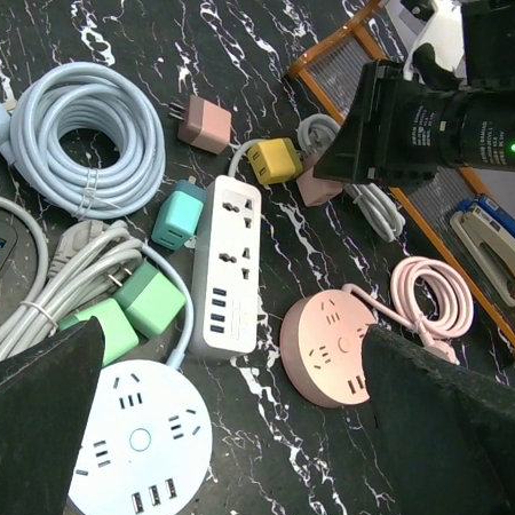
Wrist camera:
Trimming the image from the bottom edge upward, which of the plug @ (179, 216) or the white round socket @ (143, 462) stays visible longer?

The plug

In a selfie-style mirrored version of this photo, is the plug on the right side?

Yes

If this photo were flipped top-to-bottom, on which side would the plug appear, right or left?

Left

